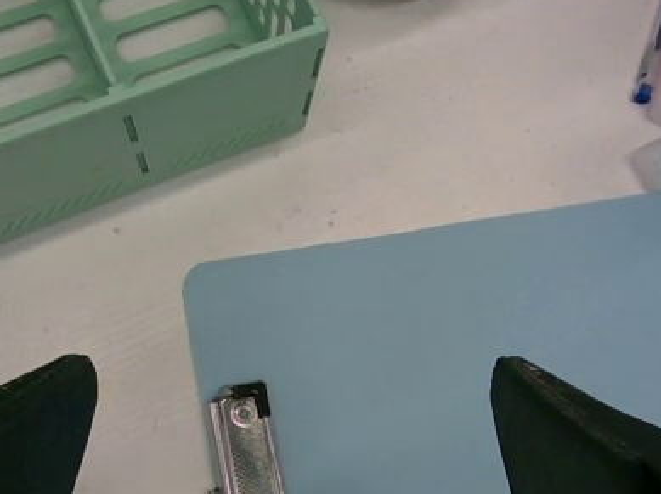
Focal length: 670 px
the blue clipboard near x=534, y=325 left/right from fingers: Right 0.113 meters.
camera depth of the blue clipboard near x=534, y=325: 0.328 meters.
